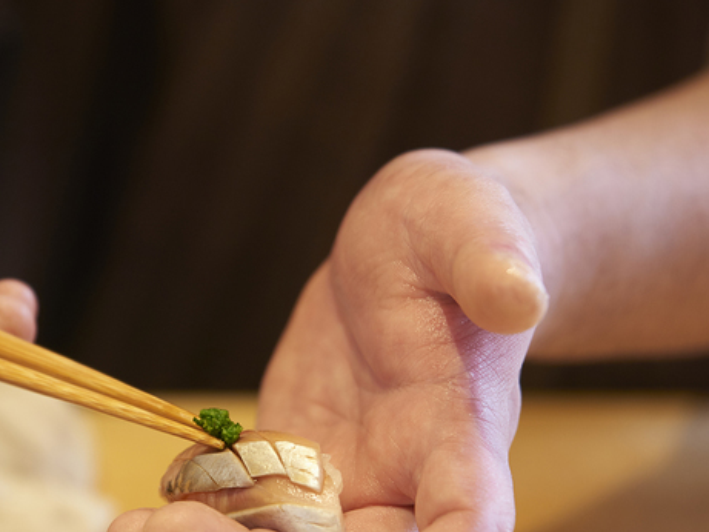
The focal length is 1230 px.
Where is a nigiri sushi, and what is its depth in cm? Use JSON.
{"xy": [265, 486], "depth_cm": 35.5}
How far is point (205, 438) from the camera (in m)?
0.384
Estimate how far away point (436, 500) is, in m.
0.323
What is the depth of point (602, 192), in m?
0.465
